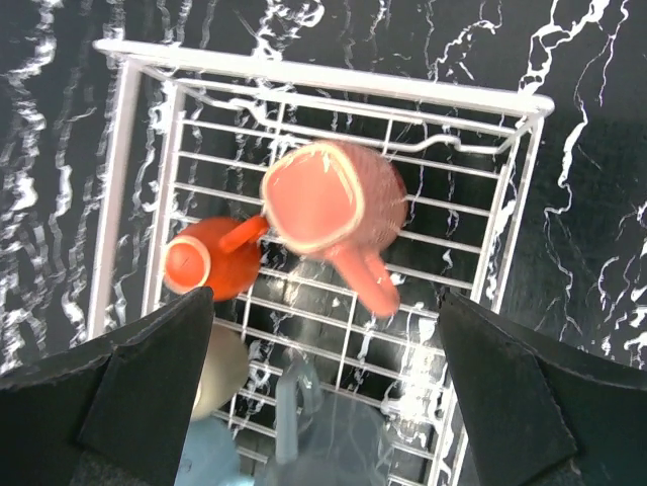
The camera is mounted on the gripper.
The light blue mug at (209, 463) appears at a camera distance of 28.7 cm.
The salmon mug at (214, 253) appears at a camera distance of 26.6 cm.
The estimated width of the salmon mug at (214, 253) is 7.0 cm.
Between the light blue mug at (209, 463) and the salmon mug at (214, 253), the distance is 15.5 cm.
